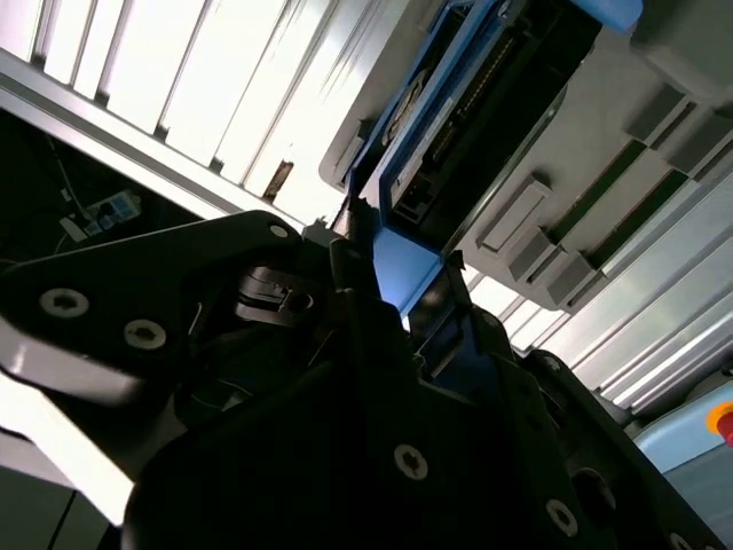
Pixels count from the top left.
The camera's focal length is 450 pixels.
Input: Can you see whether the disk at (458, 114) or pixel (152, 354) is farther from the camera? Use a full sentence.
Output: Of the disk at (458, 114) and pixel (152, 354), the one with the larger depth is the disk at (458, 114).
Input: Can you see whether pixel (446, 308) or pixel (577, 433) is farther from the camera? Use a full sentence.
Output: Of pixel (446, 308) and pixel (577, 433), the one with the larger depth is pixel (446, 308).
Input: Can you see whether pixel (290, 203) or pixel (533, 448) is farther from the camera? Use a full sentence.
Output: Of pixel (290, 203) and pixel (533, 448), the one with the larger depth is pixel (290, 203).
